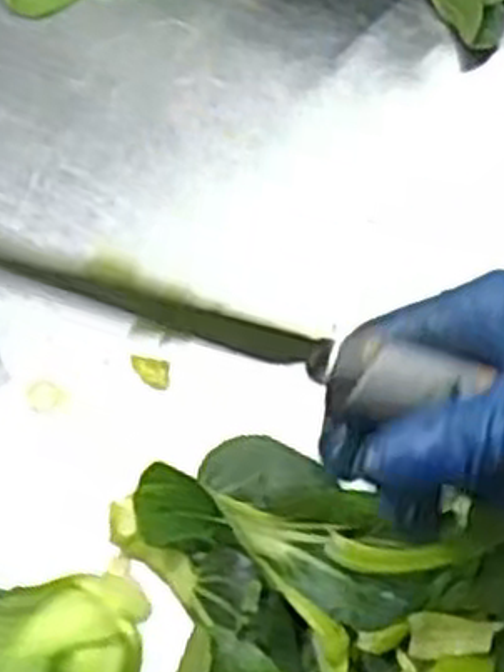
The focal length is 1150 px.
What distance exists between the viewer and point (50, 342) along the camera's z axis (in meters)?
0.48

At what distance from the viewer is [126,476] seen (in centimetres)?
45.8

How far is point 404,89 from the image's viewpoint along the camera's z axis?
0.55m

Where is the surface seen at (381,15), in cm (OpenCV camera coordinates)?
(6.4, -15.9, 56.4)

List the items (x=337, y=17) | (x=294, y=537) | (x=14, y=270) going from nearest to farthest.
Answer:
(x=294, y=537) < (x=14, y=270) < (x=337, y=17)

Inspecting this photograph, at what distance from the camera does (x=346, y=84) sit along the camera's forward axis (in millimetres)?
548

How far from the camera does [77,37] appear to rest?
553 mm

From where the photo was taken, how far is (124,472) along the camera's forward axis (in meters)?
0.46

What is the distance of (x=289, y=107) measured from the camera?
0.54 metres

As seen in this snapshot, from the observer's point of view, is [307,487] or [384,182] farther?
[384,182]

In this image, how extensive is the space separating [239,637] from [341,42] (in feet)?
0.97

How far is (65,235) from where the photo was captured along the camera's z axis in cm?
50.8

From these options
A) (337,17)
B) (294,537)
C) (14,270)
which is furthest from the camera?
(337,17)

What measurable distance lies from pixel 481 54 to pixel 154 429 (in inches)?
9.60

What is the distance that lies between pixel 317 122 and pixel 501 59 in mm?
95

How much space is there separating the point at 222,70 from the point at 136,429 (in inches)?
7.42

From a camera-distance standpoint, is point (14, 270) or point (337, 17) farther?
point (337, 17)

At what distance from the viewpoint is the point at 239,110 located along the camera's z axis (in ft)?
1.77

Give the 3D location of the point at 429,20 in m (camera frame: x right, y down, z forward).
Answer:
(0.089, -0.157, 0.565)

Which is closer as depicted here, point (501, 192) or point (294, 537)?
point (294, 537)

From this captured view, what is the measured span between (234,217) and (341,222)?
0.158 ft

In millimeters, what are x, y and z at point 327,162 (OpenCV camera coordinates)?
(35, -80, 530)

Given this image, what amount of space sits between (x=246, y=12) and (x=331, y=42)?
0.154ft
